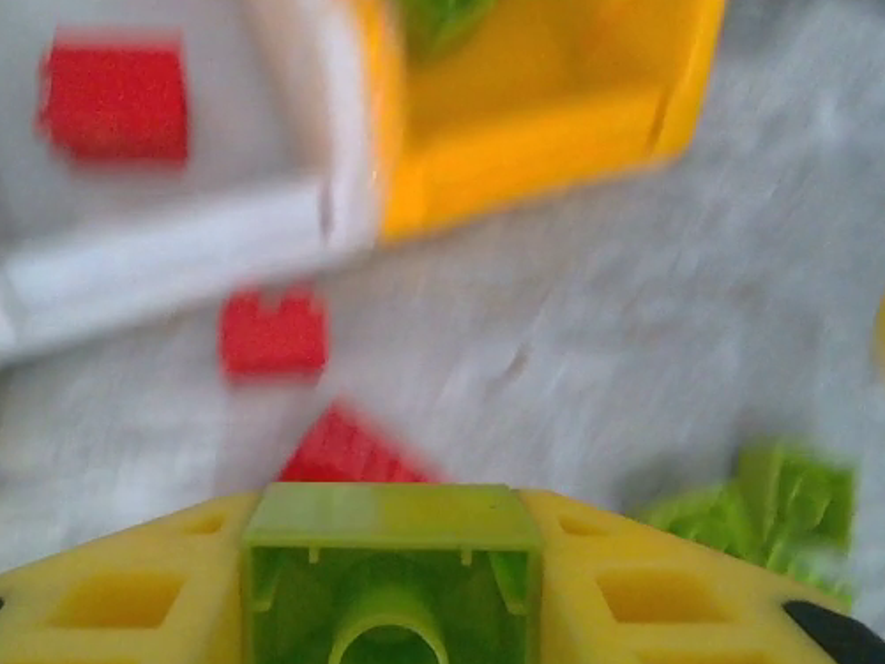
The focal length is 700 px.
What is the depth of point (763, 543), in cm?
22.7
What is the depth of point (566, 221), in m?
0.266
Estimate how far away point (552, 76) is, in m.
0.278
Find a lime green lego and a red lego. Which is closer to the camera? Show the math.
Lime green lego: pixel (797, 495), depth ≈ 23.3 cm
Red lego: pixel (113, 98), depth ≈ 21.0 cm
Comparison: 21.0 < 23.3
Answer: red lego
